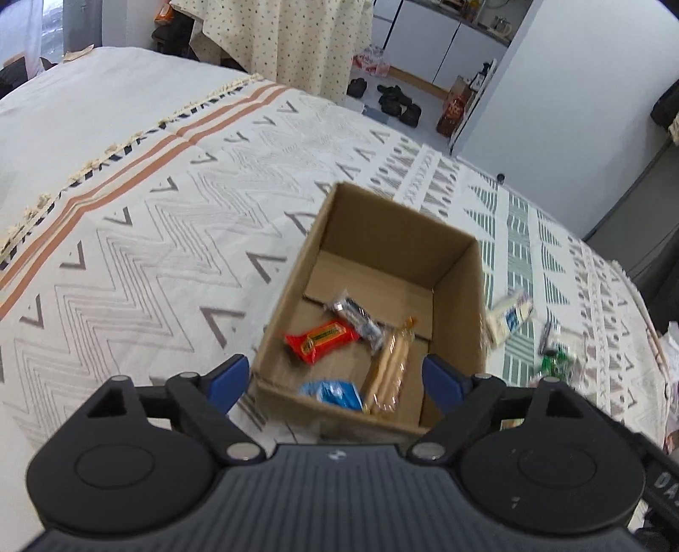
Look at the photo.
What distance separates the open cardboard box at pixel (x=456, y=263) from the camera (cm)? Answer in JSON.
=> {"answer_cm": 31.5}
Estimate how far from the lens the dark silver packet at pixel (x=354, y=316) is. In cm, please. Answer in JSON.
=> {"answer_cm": 28.9}
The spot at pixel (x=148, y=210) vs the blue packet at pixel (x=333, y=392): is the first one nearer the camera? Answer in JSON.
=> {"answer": false}
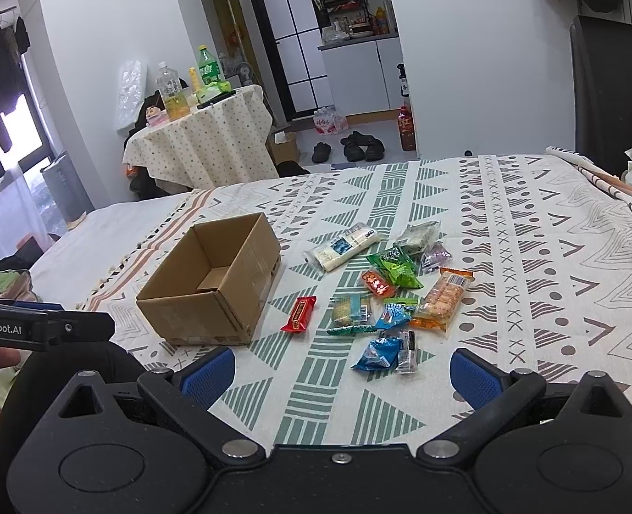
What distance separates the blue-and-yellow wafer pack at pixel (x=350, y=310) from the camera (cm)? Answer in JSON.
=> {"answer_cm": 41.7}
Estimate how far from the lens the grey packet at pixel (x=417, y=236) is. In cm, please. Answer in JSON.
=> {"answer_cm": 49.2}
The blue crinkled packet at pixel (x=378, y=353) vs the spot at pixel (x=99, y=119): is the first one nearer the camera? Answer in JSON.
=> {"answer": true}
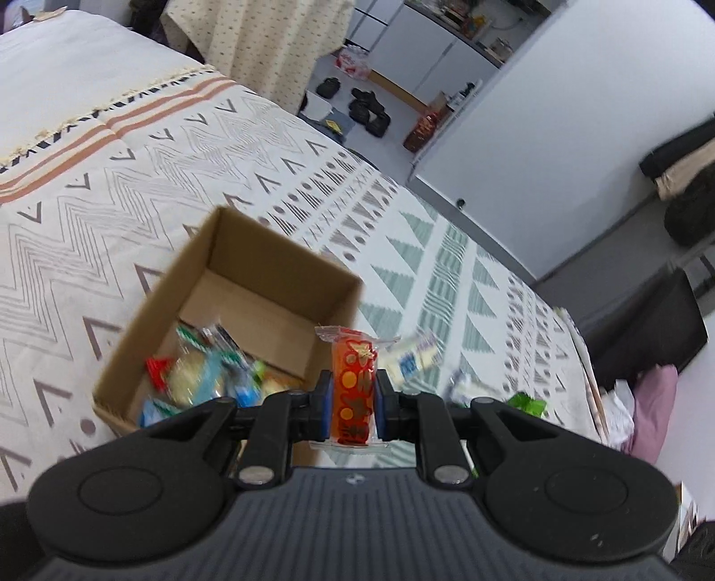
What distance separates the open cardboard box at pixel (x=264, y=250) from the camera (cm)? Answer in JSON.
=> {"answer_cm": 29.8}
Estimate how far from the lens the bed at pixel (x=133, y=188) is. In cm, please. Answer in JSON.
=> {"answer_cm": 34.1}
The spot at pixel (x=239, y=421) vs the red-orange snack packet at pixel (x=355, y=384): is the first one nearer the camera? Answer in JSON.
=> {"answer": true}
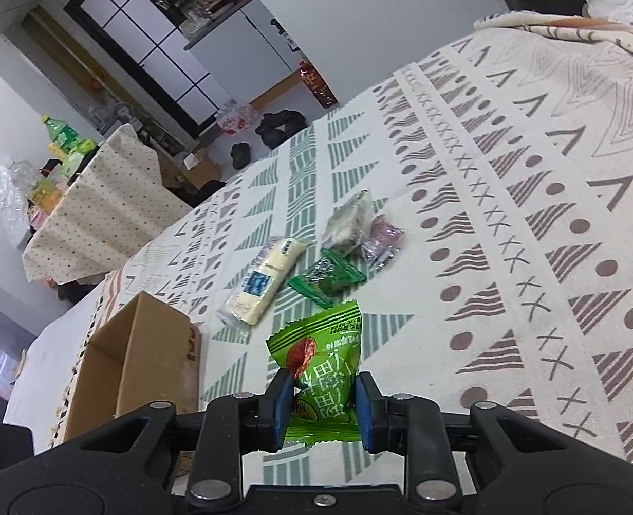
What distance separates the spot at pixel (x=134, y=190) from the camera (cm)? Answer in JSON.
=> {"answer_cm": 103.6}
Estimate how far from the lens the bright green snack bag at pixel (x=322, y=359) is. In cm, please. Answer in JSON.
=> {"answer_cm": 13.4}
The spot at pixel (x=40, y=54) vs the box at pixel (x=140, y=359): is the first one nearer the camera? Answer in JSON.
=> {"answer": false}
